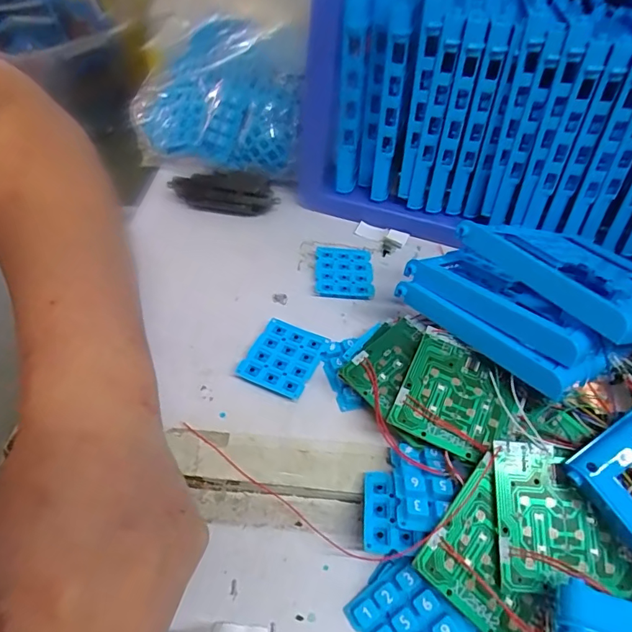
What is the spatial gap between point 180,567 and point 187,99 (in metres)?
0.46

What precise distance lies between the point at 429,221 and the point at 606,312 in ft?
0.72

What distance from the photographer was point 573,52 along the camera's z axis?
0.34m

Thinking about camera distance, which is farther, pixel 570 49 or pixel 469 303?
pixel 570 49

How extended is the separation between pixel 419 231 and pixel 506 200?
84mm

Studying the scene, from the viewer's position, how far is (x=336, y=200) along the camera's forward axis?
45.8 centimetres

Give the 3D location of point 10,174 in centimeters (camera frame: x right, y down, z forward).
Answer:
(-16.0, -7.4, 23.8)

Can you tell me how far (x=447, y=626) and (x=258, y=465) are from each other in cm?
13.3

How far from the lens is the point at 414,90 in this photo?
37.7 cm

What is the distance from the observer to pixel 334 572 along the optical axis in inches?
10.25

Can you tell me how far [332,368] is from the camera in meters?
0.34

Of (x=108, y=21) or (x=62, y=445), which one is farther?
(x=108, y=21)

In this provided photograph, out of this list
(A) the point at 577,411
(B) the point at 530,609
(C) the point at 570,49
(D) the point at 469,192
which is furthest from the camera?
(D) the point at 469,192

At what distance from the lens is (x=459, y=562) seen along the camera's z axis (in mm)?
235

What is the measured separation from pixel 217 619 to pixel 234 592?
0.049 feet

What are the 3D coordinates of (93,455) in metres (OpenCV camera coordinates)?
(-0.086, 0.054, 0.175)

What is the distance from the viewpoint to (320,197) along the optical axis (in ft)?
1.51

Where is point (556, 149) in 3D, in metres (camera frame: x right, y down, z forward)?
(0.203, -0.141, 0.383)

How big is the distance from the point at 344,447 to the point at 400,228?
0.24 m

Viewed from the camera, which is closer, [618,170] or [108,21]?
[618,170]

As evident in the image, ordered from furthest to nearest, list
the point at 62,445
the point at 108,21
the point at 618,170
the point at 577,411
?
the point at 108,21, the point at 618,170, the point at 577,411, the point at 62,445

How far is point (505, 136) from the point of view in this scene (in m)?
0.39

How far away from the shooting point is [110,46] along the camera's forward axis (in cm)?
142.3
